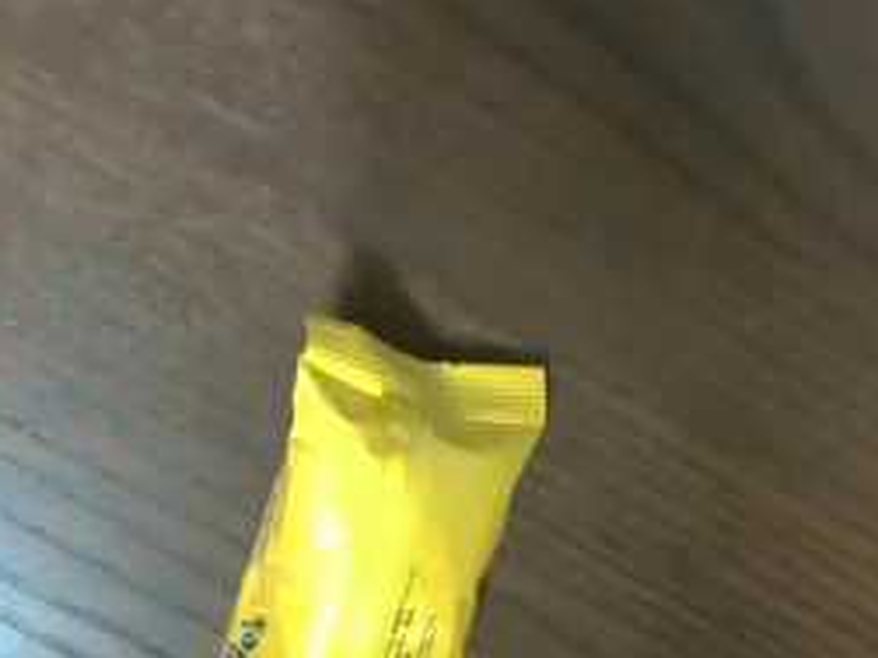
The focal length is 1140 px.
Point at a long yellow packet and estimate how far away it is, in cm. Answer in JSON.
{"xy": [411, 428], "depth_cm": 23.9}
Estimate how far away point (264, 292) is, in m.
0.263
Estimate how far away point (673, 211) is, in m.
0.271
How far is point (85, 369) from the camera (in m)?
0.261
